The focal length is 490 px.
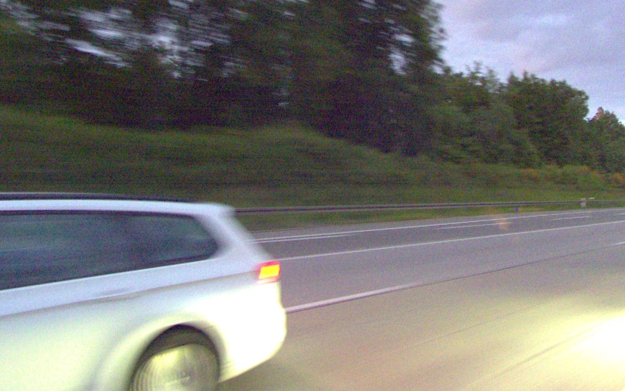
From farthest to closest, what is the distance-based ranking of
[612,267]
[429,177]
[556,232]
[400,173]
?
[429,177] > [400,173] > [556,232] > [612,267]

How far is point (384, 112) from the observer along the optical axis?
42102 millimetres

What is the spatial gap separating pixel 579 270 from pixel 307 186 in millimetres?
19833

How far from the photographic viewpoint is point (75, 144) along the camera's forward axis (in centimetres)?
1991

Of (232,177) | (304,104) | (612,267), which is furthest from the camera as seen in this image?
(304,104)

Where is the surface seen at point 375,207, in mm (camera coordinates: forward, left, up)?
(26410, -3398, -613)

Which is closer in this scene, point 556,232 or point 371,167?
point 556,232

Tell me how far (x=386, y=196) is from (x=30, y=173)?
71.6 ft

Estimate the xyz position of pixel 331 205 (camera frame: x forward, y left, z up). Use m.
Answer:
(27.72, -1.06, -0.52)

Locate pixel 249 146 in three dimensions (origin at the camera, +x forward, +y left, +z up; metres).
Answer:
(26.67, 3.49, 2.60)

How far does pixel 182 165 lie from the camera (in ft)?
78.1

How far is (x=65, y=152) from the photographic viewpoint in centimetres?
1962

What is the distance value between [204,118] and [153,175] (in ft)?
44.5

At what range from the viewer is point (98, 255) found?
163 inches

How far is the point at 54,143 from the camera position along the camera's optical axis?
19.4 meters

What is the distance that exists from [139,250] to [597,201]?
2461 inches

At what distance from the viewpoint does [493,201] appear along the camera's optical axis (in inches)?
1748

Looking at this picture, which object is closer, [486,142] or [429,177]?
[429,177]

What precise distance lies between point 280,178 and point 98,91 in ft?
39.9

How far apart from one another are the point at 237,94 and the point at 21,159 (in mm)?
19009

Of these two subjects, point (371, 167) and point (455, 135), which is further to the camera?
point (455, 135)

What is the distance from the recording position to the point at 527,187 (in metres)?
53.9

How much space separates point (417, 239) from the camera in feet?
50.7
